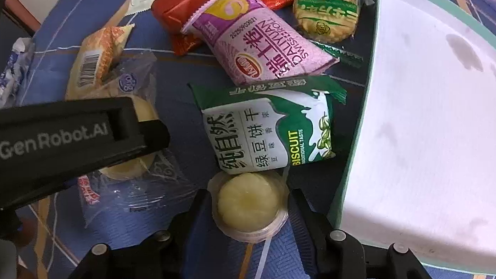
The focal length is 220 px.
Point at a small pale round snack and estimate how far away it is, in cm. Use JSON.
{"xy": [249, 200], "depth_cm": 11.5}
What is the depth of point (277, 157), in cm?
10.9
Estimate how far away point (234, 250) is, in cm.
12.0
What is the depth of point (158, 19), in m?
0.157
